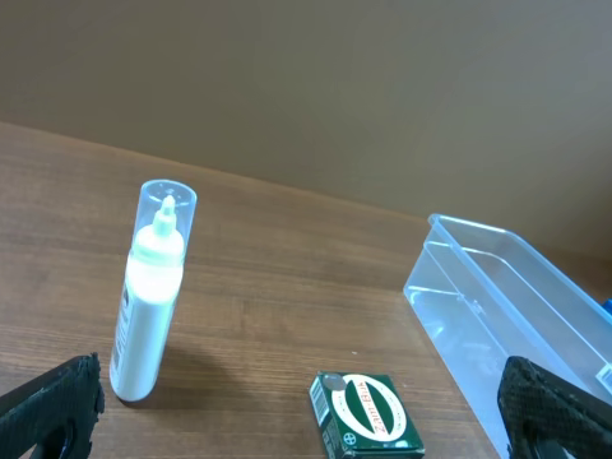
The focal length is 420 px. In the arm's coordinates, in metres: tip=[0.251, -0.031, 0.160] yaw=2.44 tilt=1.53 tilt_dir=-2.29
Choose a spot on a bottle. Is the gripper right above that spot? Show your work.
Bottle: pixel (153, 278)
Spot straight below the gripper: below the picture
Gap right in the picture ≈ -0.058 m
Gap up in the picture ≈ 0.112 m
Picture right, in the arm's axes = (cos(yaw), sin(yaw)) = (cos(2.44), sin(2.44)) = (-0.764, 0.645)
Picture up, in the arm's axes = (-sin(yaw), cos(yaw)) = (-0.645, -0.764)
Move = gap right × picture right + gap up × picture up = -0.058 × (-0.764, 0.645) + 0.112 × (-0.645, -0.764) = (-0.028, -0.123) m
Goal = tip + move = (0.251, -0.031) + (-0.028, -0.123) = (0.223, -0.154) m
Distance to move = √((-0.028)² + (-0.123)²) = 0.126 m
Lined up (within 0.02 m)? 0.126 ≥ 0.02, so no
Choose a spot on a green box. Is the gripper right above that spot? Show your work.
Green box: pixel (362, 418)
Spot straight below the gripper: below the picture
Gap right in the picture ≈ 0.093 m
Gap up in the picture ≈ 0.115 m
Picture right, in the arm's axes = (cos(yaw), sin(yaw)) = (cos(2.44), sin(2.44)) = (-0.764, 0.645)
Picture up, in the arm's axes = (-sin(yaw), cos(yaw)) = (-0.645, -0.764)
Move = gap right × picture right + gap up × picture up = 0.093 × (-0.764, 0.645) + 0.115 × (-0.645, -0.764) = (-0.145, -0.028) m
Goal = tip + move = (0.251, -0.031) + (-0.145, -0.028) = (0.106, -0.059) m
Distance to move = √((-0.145)² + (-0.028)²) = 0.148 m
Lined up (within 0.02 m)? 0.148 ≥ 0.02, so no
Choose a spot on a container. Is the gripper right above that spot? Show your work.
Container: pixel (501, 307)
Spot straight below the gripper: below the picture
Gap right in the picture ≈ 0.205 m
Gap up in the picture ≈ 0.203 m
Picture right, in the arm's axes = (cos(yaw), sin(yaw)) = (cos(2.44), sin(2.44)) = (-0.764, 0.645)
Picture up, in the arm's axes = (-sin(yaw), cos(yaw)) = (-0.645, -0.764)
Move = gap right × picture right + gap up × picture up = 0.205 × (-0.764, 0.645) + 0.203 × (-0.645, -0.764) = (-0.288, -0.023) m
Goal = tip + move = (0.251, -0.031) + (-0.288, -0.023) = (-0.037, -0.054) m
Distance to move = √((-0.288)² + (-0.023)²) = 0.289 m
Lined up (within 0.02 m)? 0.289 ≥ 0.02, so no
